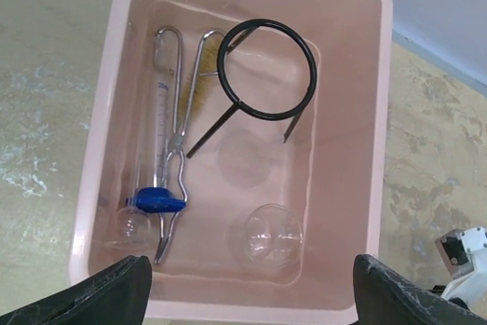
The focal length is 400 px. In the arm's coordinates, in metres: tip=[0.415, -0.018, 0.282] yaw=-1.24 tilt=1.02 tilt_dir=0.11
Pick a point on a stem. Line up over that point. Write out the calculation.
Stem: at (269, 70)
Where the gripper would land: (172, 260)
Gap right in the image ≈ 0.097 m
Gap up in the image ≈ 0.211 m
Image right, in the arm's axes = (cos(yaw), sin(yaw)) = (cos(-1.24), sin(-1.24)) = (0.325, -0.946)
Image up, in the arm's axes = (-sin(yaw), cos(yaw)) = (0.946, 0.325)
Move = gap right × image right + gap up × image up = 0.097 × (0.325, -0.946) + 0.211 × (0.946, 0.325) = (0.231, -0.023) m
Goal = tip + move = (0.415, -0.018) + (0.231, -0.023) = (0.646, -0.041) m
Distance to move = √(0.231² + (-0.023)²) = 0.232 m
Lined up before the move (within 0.02 m)? 0.232 ≥ 0.02, so no
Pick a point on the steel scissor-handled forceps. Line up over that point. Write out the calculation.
Steel scissor-handled forceps: at (173, 146)
Where the gripper would land: (172, 260)
Gap right in the image ≈ -0.005 m
Gap up in the image ≈ 0.112 m
Image right, in the arm's axes = (cos(yaw), sin(yaw)) = (cos(-1.24), sin(-1.24)) = (0.325, -0.946)
Image up, in the arm's axes = (-sin(yaw), cos(yaw)) = (0.946, 0.325)
Move = gap right × image right + gap up × image up = -0.005 × (0.325, -0.946) + 0.112 × (0.946, 0.325) = (0.104, 0.041) m
Goal = tip + move = (0.415, -0.018) + (0.104, 0.041) = (0.519, 0.023) m
Distance to move = √(0.104² + 0.041²) = 0.112 m
Lined up before the move (within 0.02 m)? 0.112 ≥ 0.02, so no
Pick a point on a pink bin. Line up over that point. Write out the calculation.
Pink bin: at (378, 109)
Where the gripper would land: (172, 260)
Gap right in the image ≈ 0.139 m
Gap up in the image ≈ 0.119 m
Image right, in the arm's axes = (cos(yaw), sin(yaw)) = (cos(-1.24), sin(-1.24)) = (0.325, -0.946)
Image up, in the arm's axes = (-sin(yaw), cos(yaw)) = (0.946, 0.325)
Move = gap right × image right + gap up × image up = 0.139 × (0.325, -0.946) + 0.119 × (0.946, 0.325) = (0.158, -0.093) m
Goal = tip + move = (0.415, -0.018) + (0.158, -0.093) = (0.573, -0.111) m
Distance to move = √(0.158² + (-0.093)²) = 0.183 m
Lined up before the move (within 0.02 m)? 0.183 ≥ 0.02, so no
